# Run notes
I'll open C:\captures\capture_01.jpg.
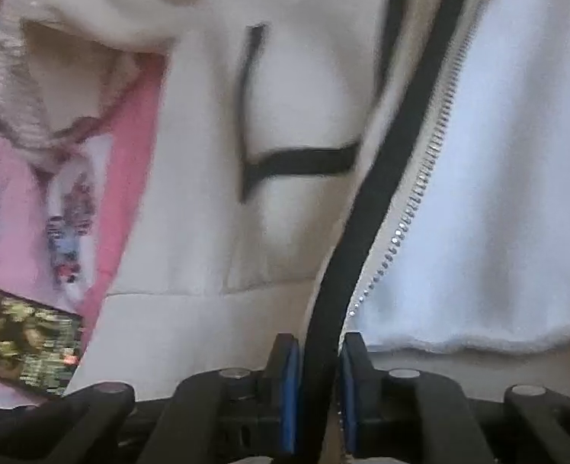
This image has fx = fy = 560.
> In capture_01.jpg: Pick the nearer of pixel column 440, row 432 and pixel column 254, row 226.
pixel column 440, row 432
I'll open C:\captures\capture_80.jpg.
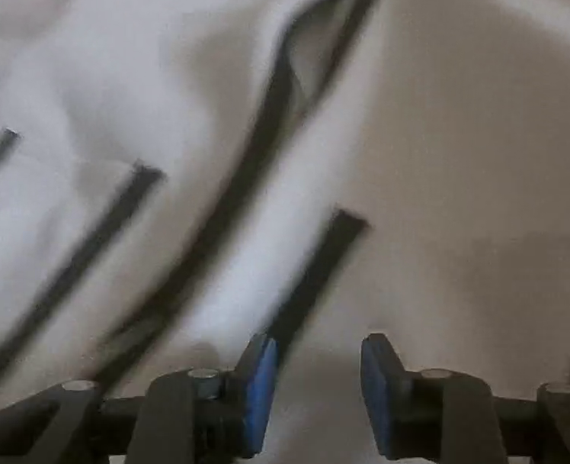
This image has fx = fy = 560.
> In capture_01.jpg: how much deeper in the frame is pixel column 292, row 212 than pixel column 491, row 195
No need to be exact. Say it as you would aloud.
eight centimetres
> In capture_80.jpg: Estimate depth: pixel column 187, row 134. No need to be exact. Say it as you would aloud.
twenty-seven centimetres
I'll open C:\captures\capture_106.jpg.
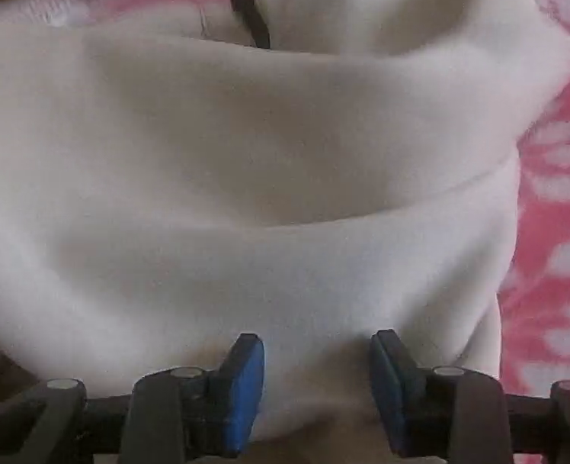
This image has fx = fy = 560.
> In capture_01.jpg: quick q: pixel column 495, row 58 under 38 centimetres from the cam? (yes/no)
yes
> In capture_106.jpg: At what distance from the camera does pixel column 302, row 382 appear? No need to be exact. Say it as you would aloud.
thirteen centimetres
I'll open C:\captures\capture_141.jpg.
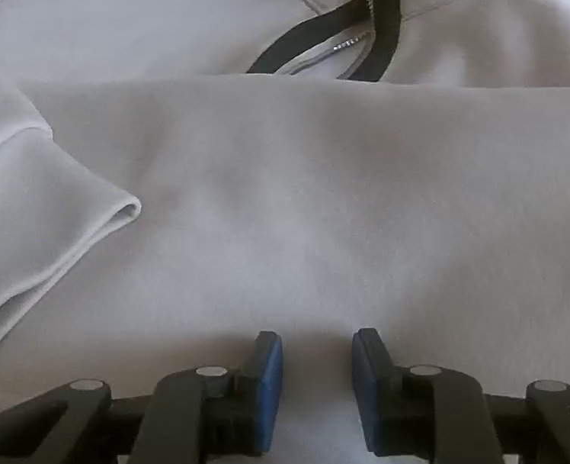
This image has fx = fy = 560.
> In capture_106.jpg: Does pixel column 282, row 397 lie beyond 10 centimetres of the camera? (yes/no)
yes
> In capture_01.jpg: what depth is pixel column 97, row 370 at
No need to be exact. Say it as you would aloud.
thirty-three centimetres
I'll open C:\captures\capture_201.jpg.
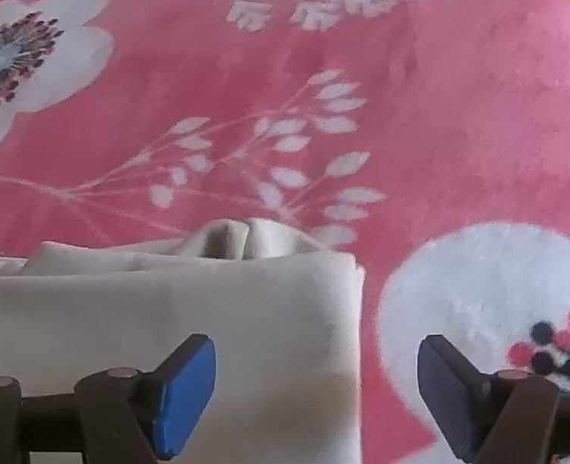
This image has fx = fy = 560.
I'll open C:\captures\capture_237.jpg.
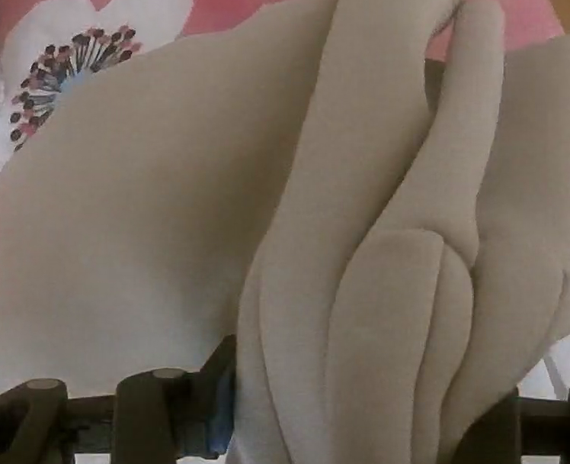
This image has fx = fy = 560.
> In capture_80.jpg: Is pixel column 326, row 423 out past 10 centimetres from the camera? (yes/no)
yes
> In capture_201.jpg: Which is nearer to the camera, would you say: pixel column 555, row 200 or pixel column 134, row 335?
pixel column 134, row 335
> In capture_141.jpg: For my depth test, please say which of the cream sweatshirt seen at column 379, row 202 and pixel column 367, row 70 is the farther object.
pixel column 367, row 70
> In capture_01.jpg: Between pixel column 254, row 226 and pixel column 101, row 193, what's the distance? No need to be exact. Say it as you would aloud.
twenty-seven centimetres
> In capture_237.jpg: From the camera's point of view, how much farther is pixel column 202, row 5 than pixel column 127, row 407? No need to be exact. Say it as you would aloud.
thirty-seven centimetres
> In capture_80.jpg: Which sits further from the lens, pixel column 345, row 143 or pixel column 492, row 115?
pixel column 345, row 143
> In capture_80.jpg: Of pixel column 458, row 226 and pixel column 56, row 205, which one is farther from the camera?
pixel column 56, row 205
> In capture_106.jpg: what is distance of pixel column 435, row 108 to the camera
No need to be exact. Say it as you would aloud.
fifteen centimetres
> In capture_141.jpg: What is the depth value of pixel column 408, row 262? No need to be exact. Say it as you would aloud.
sixteen centimetres
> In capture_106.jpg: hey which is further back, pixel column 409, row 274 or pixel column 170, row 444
pixel column 409, row 274
